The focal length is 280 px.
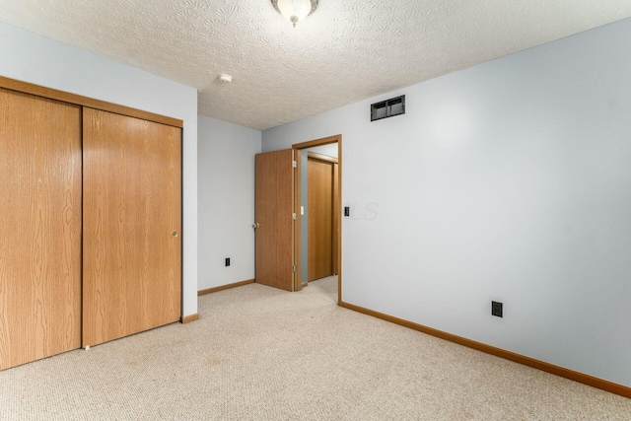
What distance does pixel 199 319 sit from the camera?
289 centimetres

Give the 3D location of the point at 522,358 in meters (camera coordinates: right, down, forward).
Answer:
(1.57, 1.13, 2.12)

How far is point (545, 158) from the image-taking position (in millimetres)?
2055

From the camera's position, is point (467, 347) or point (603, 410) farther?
point (467, 347)

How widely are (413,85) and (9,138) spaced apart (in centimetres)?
328

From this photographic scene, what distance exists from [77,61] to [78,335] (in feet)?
7.13

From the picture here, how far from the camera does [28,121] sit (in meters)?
2.00

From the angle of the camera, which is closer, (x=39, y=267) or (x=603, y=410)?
(x=603, y=410)

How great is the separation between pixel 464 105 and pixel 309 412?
8.57ft

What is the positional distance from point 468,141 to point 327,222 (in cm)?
269

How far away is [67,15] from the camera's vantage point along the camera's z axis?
179 centimetres

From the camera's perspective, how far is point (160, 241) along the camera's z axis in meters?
2.66

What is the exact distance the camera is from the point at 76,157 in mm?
2217

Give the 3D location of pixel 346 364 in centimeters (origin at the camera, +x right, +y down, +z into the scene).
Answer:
(23, 116, 209)

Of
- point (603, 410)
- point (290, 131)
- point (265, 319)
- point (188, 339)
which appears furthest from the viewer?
point (290, 131)

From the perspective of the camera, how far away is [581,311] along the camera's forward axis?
1920 millimetres

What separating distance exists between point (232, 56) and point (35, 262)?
2.14 meters

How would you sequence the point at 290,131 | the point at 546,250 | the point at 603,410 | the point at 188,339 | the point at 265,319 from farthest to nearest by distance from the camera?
the point at 290,131
the point at 265,319
the point at 188,339
the point at 546,250
the point at 603,410

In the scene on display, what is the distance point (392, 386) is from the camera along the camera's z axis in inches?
72.1

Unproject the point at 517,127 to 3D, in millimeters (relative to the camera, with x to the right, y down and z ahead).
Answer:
(1575, -647, 2174)

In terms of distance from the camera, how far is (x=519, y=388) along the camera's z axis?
1823 millimetres

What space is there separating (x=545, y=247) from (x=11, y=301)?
12.6 ft

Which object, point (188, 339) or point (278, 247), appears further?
point (278, 247)
